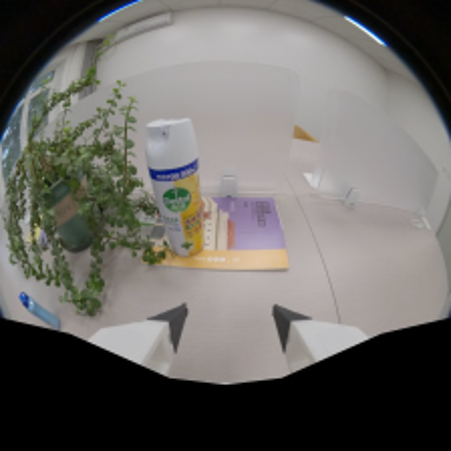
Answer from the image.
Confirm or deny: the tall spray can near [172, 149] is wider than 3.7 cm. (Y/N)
Y
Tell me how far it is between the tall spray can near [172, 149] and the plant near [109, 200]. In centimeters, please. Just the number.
12.4
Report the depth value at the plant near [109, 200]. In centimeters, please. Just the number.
20.9
